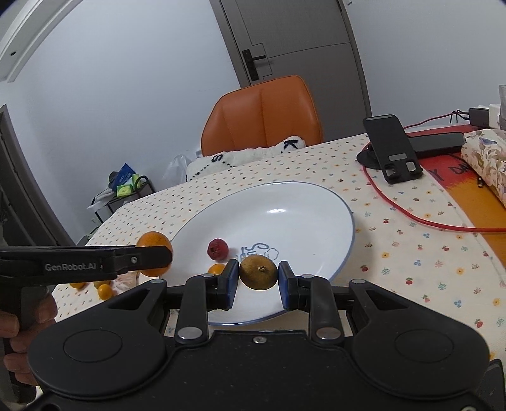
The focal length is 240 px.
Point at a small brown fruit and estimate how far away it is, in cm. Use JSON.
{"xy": [257, 270], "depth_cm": 13.1}
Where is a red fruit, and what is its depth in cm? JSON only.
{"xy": [217, 248], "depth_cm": 26.2}
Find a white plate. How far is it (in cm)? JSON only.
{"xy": [303, 224], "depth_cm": 27.0}
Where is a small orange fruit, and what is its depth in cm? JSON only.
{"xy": [151, 239], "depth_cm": 19.5}
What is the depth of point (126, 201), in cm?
178.6
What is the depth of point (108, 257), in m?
0.12
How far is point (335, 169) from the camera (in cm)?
38.1
